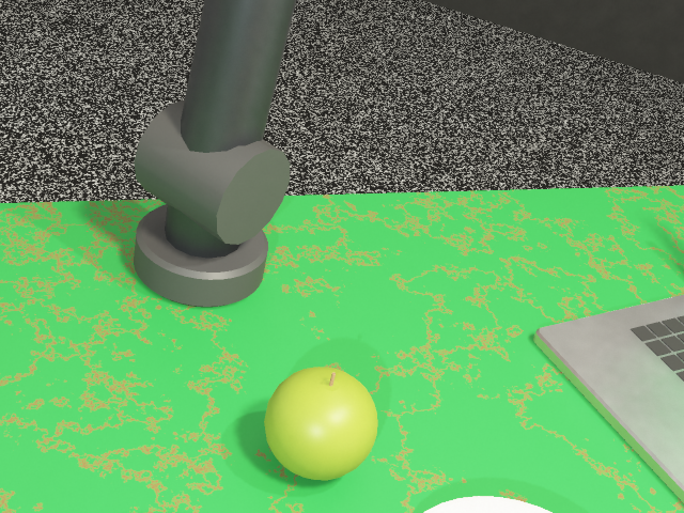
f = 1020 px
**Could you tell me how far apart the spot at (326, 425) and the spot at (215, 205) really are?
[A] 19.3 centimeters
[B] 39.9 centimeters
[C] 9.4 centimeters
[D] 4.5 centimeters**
A

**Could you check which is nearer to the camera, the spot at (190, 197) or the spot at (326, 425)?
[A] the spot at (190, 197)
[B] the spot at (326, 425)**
B

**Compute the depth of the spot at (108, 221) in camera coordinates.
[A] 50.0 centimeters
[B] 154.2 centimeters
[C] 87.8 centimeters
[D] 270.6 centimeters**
C

